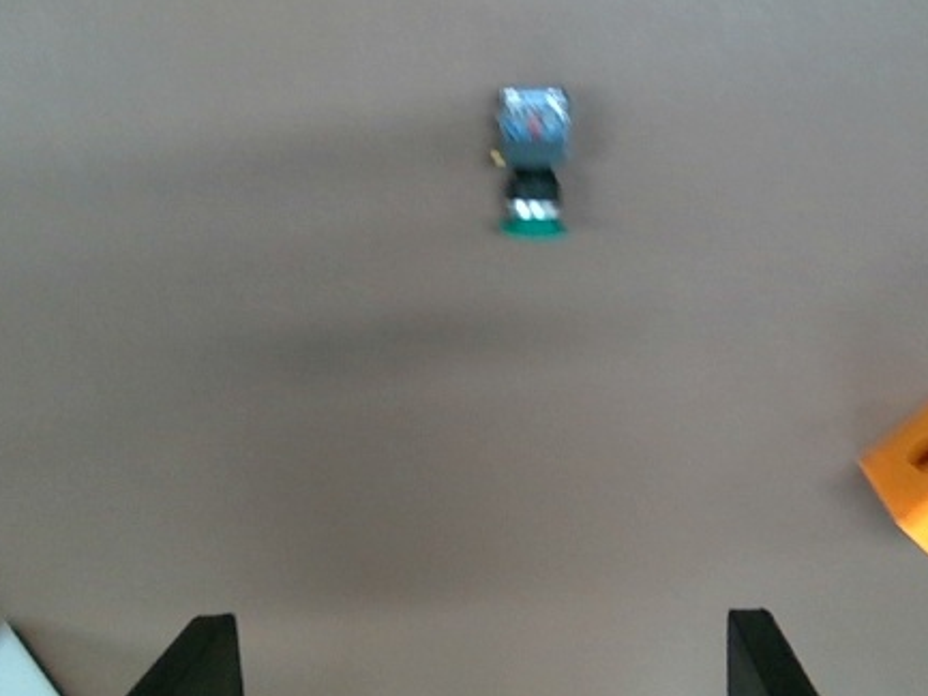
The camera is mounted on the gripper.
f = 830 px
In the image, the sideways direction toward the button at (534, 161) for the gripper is right.
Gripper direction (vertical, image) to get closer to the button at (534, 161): up.
